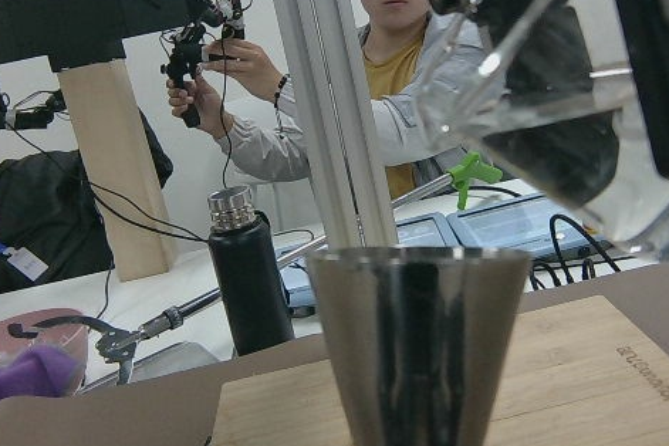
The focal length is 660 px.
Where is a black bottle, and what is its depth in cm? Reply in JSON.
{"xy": [240, 242], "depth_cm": 72.6}
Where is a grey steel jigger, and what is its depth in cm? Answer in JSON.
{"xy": [416, 320], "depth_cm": 10.7}
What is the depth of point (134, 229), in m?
1.186
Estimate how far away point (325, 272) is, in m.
0.119
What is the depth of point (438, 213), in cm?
111.0
